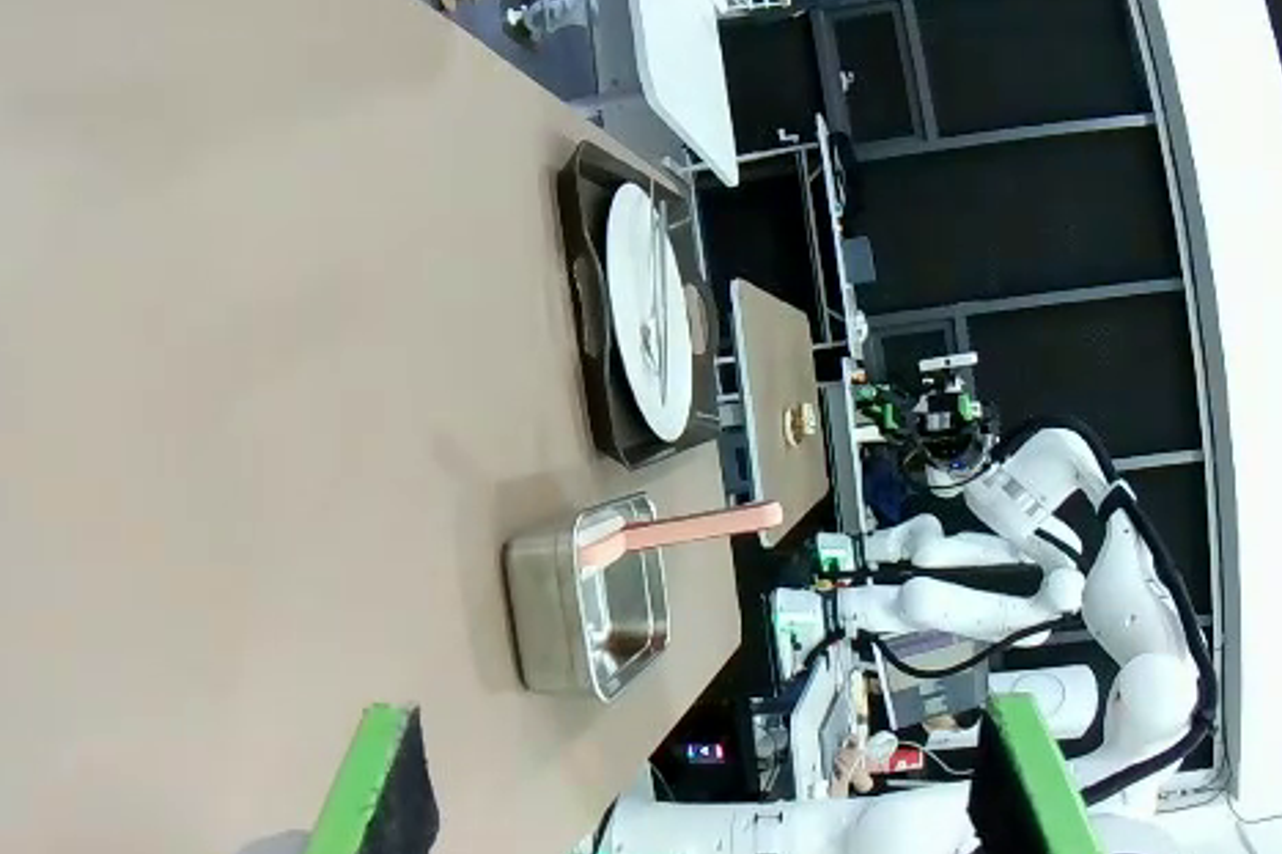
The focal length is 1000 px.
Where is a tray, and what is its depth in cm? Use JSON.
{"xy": [591, 174], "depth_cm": 89.0}
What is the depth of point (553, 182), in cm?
81.6
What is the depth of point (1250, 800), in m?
3.903
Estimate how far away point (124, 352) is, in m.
0.337
